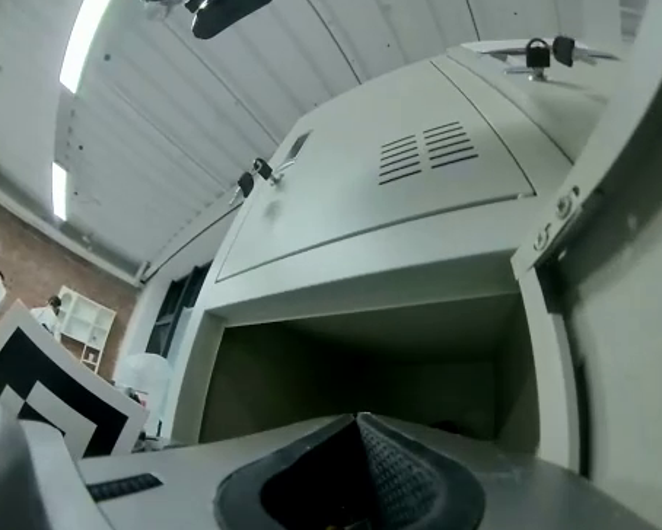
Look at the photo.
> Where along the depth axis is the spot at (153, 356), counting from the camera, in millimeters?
955
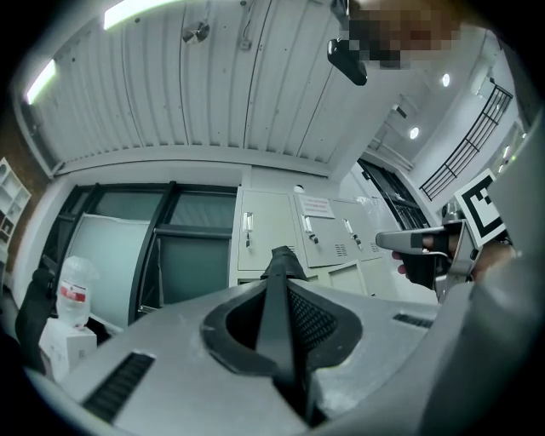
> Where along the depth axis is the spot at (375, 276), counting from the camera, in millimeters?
562
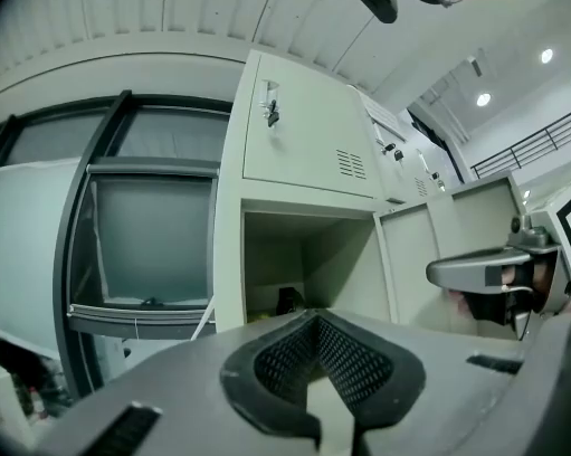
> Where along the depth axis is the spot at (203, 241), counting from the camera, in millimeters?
937
